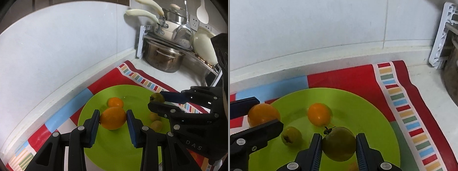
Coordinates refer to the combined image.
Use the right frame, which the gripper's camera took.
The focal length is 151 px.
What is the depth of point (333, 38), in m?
0.25
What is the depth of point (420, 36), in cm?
28.0
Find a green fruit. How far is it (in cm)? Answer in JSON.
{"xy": [339, 144], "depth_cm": 10.8}
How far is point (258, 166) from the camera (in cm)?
17.0
